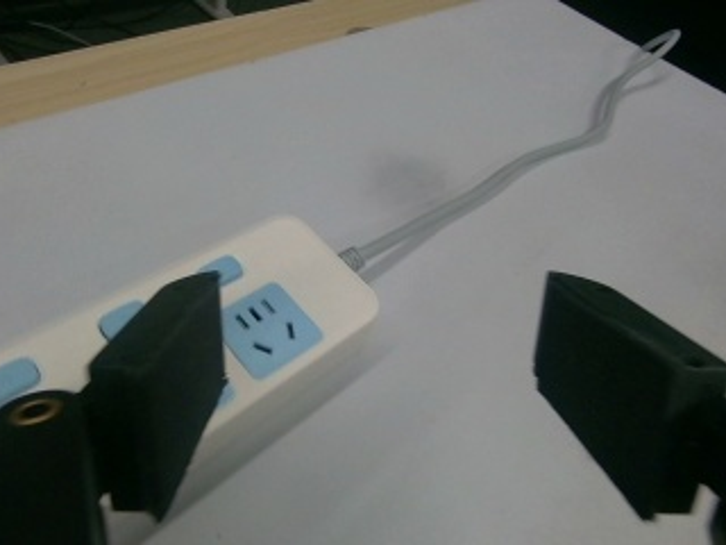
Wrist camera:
In camera coordinates, the surface at (593, 437) has a depth of 3.3 inches.
The distance from the surface at (661, 42) to the surface at (652, 91) is 2.6 inches.
From the look of it, the surface at (659, 216) is 13.8 inches from the camera.
In this photo, of the surface at (298, 26) and the surface at (661, 42), the more distant one is the surface at (661, 42).
The range from the camera to the surface at (559, 82) is 17.4 inches.
